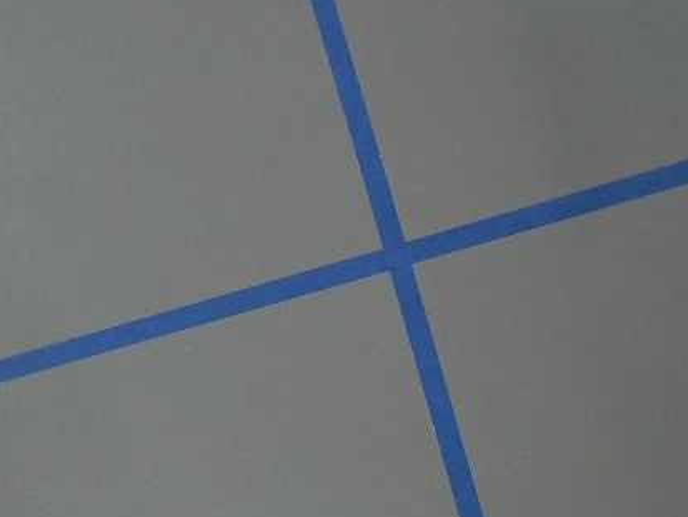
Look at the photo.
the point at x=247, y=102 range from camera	33.3cm
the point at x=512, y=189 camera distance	32.1cm
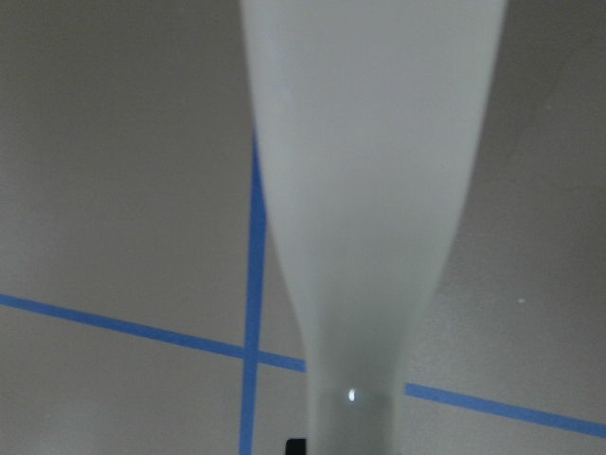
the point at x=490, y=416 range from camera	26.6cm
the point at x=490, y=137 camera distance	19.7cm
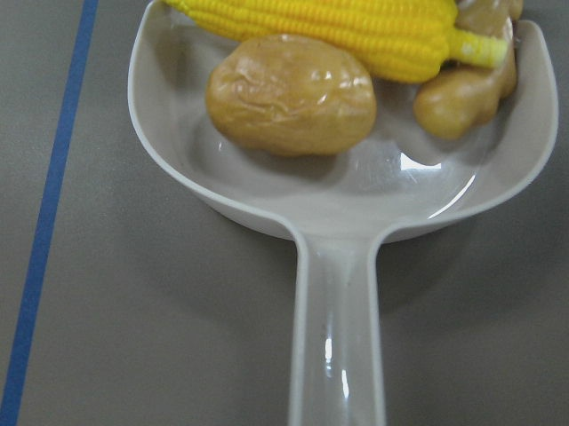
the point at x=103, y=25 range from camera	27.8cm
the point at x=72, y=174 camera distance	24.6cm
